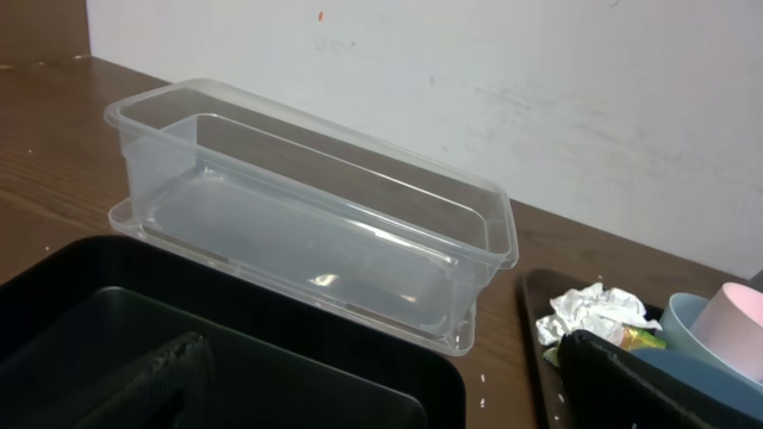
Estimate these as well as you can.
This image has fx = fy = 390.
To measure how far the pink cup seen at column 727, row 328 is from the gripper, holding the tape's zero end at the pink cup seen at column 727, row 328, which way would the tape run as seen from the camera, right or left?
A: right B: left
B
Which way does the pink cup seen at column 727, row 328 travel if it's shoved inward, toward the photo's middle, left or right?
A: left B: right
A
